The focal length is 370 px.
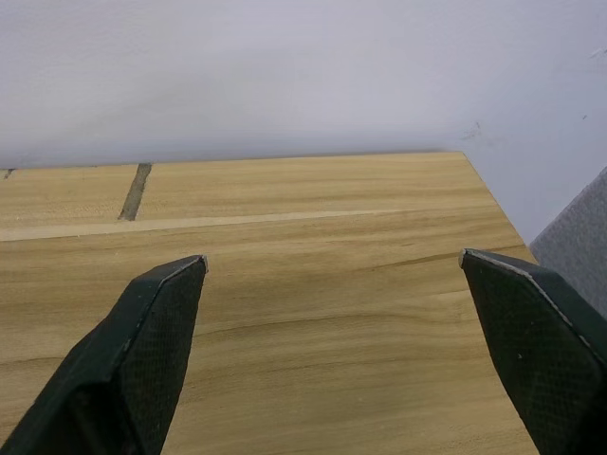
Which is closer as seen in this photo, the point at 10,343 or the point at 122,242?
the point at 10,343

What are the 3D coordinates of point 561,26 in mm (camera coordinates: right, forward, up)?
(177, 248, 141)

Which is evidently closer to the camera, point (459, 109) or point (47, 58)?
point (47, 58)

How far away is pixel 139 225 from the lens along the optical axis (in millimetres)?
202

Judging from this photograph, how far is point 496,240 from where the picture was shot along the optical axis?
0.773ft

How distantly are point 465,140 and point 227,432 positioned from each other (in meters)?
0.281

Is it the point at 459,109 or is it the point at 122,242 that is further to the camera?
the point at 459,109

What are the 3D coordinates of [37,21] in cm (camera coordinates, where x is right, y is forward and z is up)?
(-13.7, 18.5, 10.8)

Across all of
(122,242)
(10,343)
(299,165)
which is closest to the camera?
(10,343)

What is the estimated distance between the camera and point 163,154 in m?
0.257

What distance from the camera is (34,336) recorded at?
155 mm

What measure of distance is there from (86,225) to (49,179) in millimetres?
47

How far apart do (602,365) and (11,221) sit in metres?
0.243

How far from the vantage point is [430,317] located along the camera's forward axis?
0.190 meters

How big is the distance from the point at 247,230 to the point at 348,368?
9.2 centimetres

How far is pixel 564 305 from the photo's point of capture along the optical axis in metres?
0.066

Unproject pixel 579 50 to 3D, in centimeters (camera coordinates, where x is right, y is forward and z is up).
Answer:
(20.2, 26.6, 13.3)

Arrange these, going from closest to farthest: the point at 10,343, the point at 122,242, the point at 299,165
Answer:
the point at 10,343
the point at 122,242
the point at 299,165

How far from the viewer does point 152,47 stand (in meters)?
0.205

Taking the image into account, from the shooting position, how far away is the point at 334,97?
0.827 ft

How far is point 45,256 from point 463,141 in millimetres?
305

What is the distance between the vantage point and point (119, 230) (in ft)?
0.648

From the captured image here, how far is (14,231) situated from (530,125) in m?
0.378
